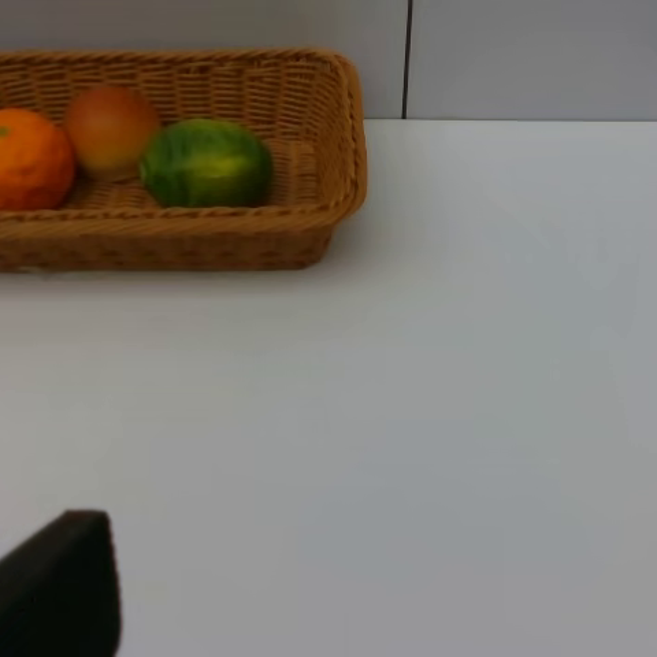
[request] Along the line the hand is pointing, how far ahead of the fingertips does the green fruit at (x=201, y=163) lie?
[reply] That'd be 424 millimeters.
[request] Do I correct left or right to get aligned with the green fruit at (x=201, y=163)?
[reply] Confirmed: left.
